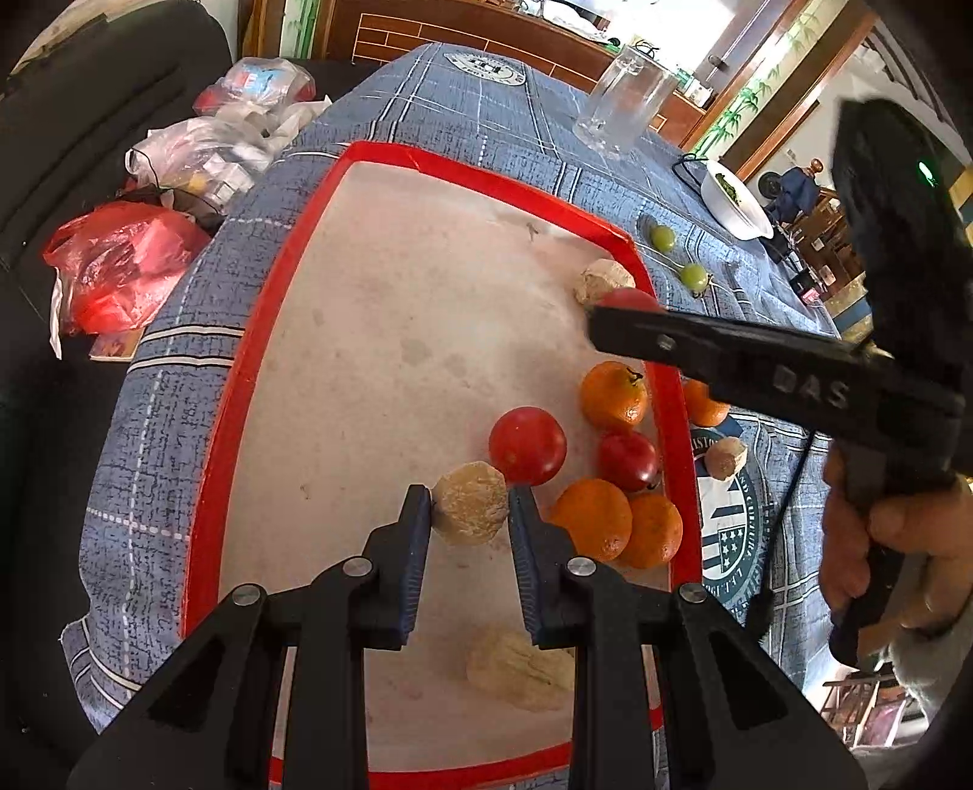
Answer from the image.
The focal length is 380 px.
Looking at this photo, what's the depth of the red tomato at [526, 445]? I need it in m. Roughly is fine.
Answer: 0.14 metres.
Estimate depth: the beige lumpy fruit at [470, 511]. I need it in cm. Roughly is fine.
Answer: I'd say 11 centimetres.
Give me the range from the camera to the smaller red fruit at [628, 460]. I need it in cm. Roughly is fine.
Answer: Roughly 16 centimetres.
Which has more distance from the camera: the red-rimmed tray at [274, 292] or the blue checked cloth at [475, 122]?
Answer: The blue checked cloth is the more distant one.
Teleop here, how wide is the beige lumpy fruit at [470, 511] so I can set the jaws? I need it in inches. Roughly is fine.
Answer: The beige lumpy fruit at [470, 511]: about 1 inch.
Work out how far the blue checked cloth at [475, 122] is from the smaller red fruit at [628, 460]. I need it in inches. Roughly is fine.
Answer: About 13 inches.
